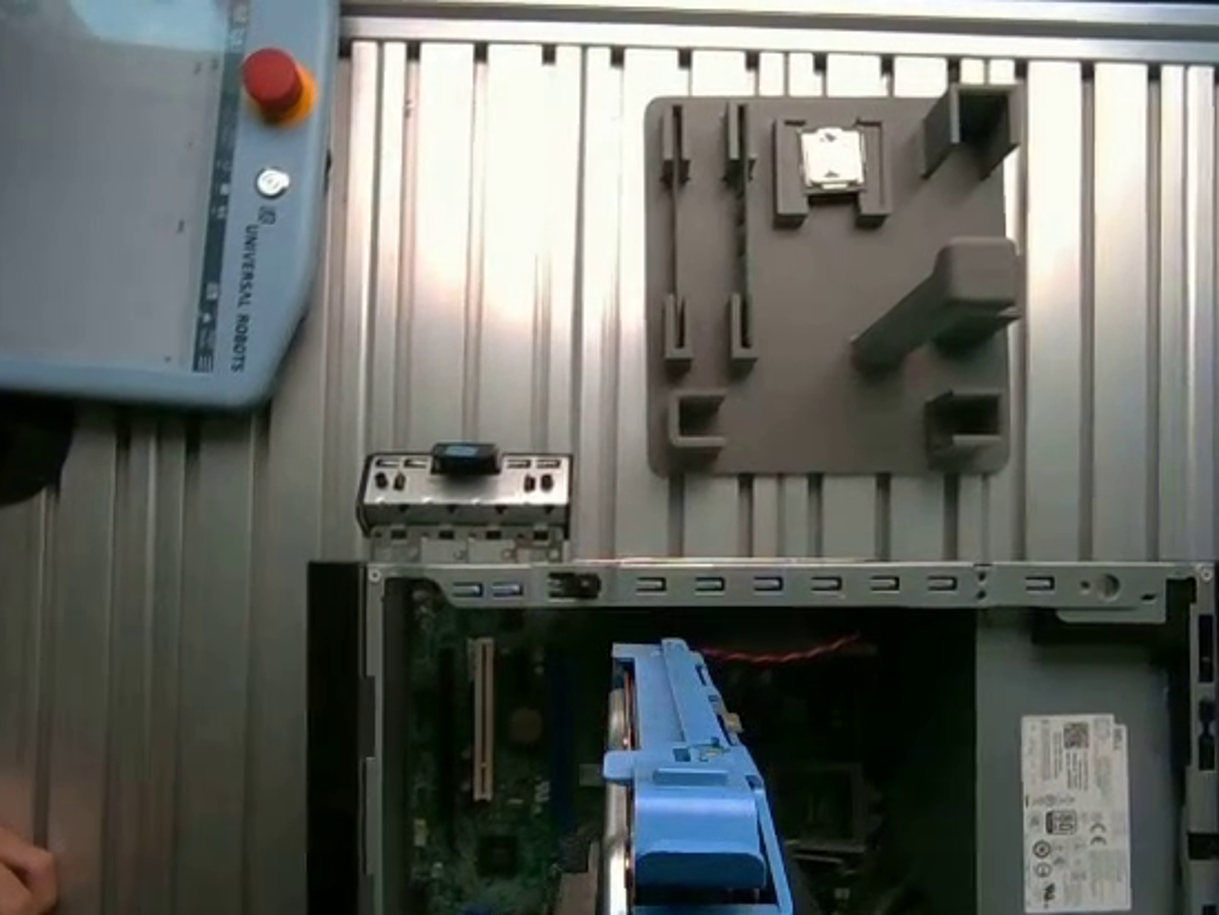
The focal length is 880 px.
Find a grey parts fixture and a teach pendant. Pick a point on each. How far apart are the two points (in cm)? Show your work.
Grey parts fixture: pixel (838, 267), depth ≈ 50.1 cm
Teach pendant: pixel (103, 198), depth ≈ 47.5 cm
Gap across the image ≈ 40.8 cm
Depth gap = 50.1 − 47.5 = 2.6 cm
Total distance = √(gap across the image² + depth gap²) = √(40.8² + 2.6²) = 40.9 cm
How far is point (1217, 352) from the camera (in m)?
0.511
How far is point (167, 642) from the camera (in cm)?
49.7
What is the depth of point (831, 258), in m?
0.501
